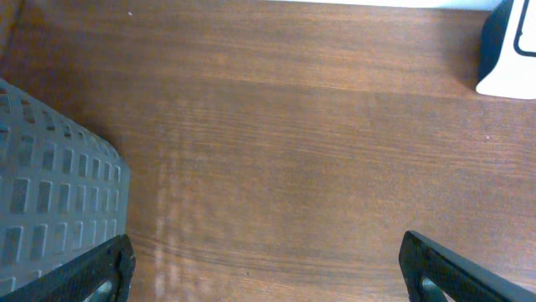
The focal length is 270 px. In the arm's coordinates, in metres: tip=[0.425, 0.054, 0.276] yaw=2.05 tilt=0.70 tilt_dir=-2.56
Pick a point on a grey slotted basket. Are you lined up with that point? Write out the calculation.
Grey slotted basket: at (65, 173)
Going straight down, the gripper lands at: (285, 226)
Error right in the picture ≈ -0.209 m
Error up in the picture ≈ 0.050 m
Picture right, in the arm's axes = (cos(yaw), sin(yaw)) = (cos(2.05), sin(2.05)) = (-0.461, 0.887)
Picture up, in the arm's axes = (-sin(yaw), cos(yaw)) = (-0.887, -0.461)
Move = error right × picture right + error up × picture up = -0.209 × (-0.461, 0.887) + 0.050 × (-0.887, -0.461) = (0.052, -0.208) m
New position = tip + move = (0.425, 0.054) + (0.052, -0.208) = (0.477, -0.154) m
Length of the move = √(0.052² + (-0.208)²) = 0.214 m
Lined up (within 0.02 m)? 0.214 ≥ 0.02, so no
